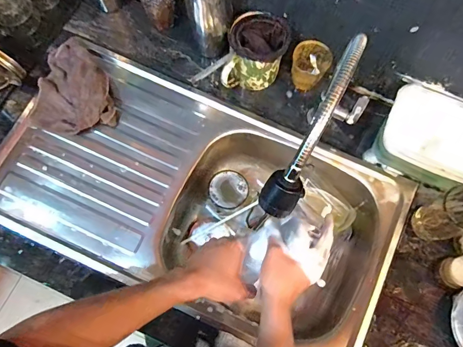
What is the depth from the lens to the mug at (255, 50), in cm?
67.0
